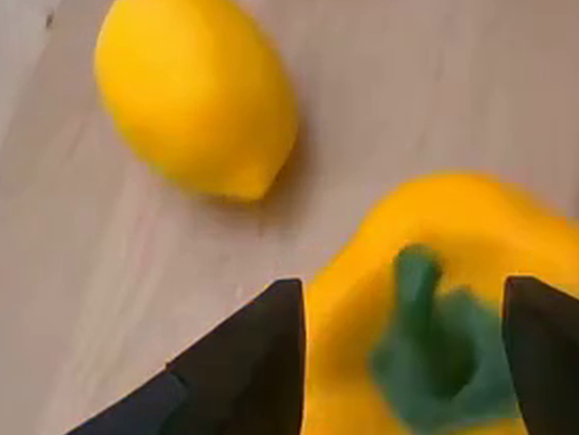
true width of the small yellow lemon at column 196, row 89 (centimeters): 6.3
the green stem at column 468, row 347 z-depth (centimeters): 12.2
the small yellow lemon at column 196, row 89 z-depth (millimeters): 173
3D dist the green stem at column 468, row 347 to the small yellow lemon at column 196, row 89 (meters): 0.095
